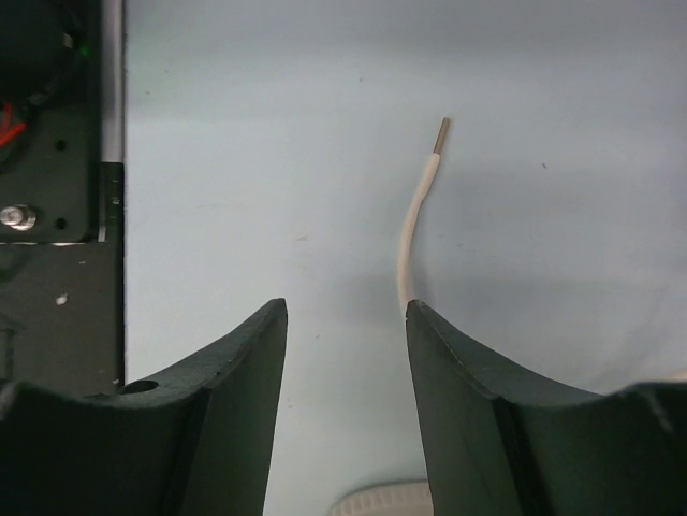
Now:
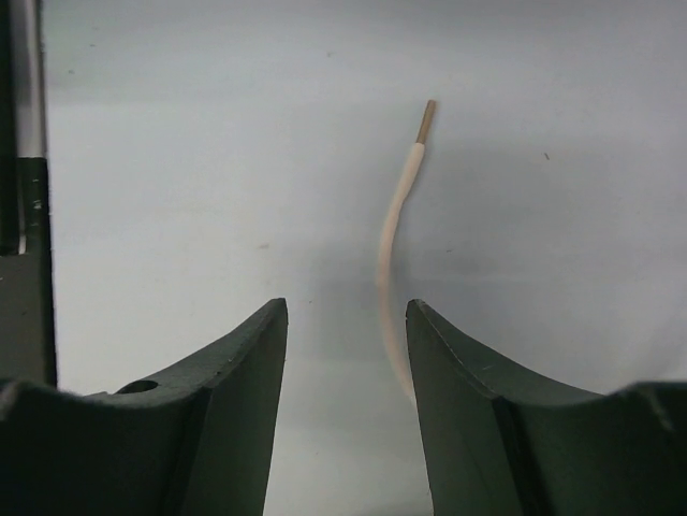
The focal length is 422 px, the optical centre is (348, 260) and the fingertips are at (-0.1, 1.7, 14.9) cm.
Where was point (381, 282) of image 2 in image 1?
[400, 277]
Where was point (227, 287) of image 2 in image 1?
[269, 274]
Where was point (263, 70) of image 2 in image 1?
[306, 92]
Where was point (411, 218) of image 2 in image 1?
[427, 219]
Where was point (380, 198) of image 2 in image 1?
[401, 201]
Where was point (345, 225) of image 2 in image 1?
[370, 225]
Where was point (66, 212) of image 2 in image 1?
[138, 207]
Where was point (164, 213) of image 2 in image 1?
[219, 209]
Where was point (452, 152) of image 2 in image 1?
[463, 161]
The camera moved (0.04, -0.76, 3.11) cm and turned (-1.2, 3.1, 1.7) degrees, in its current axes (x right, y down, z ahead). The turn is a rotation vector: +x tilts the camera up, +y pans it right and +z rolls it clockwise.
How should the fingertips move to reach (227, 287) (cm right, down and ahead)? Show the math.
Match in image 1: (269, 274)
Lens distortion: small
Corrected for the turn = (269, 274) rotated by (1.2, -3.1, -1.7) degrees = (245, 268)
Parallax in y = 268 - 287 = -19 px
Pixels from centre = 268 - 260 = 8 px
Depth = (focal length * move down - pixels from centre * move ahead) / parallax = (422 * (-0.76) - 8 * 3.11) / (-19) = (-320.72 - 24.88) / (-19) = -345.6 / (-19) = 18.2 cm
Right of the camera = (x - centre x) * depth / focal length = (227 - 348) * 18.2 / 422 = -5.2 cm
Down from the camera = (y - centre y) * depth / focal length = (287 - 260) * 18.2 / 422 = 1.2 cm
Offset = (right, down, depth) - fingertips = (-5.2, 1.2, 18.2) - (-0.1, 1.7, 14.9) = (-5.1, -0.5, 3.3) cm
If I closed now, would that point be between the fingertips? no
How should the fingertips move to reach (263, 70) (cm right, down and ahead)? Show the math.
Match in image 1: (306, 92)
Lens distortion: small
Corrected for the turn = (306, 92) rotated by (1.2, -3.1, -1.7) degrees = (277, 82)
Parallax in x = 277 - 263 = 14 px
Pixels from centre = 277 - 348 = -71 px
Depth = (focal length * move right - pixels from centre * move ahead) / parallax = (422 * 0.04 - (-71) * 3.11) / 14 = (16.88 - (-220.81)) / 14 = 237.69 / 14 = 17.0 cm
Right of the camera = (x - centre x) * depth / focal length = (263 - 348) * 17.0 / 422 = -3.4 cm
Down from the camera = (y - centre y) * depth / focal length = (70 - 260) * 17.0 / 422 = -7.7 cm
Offset = (right, down, depth) - fingertips = (-3.4, -7.7, 17.0) - (-0.1, 1.7, 14.9) = (-3.3, -9.4, 2.1) cm
If I closed now, would that point be between the fingertips? no
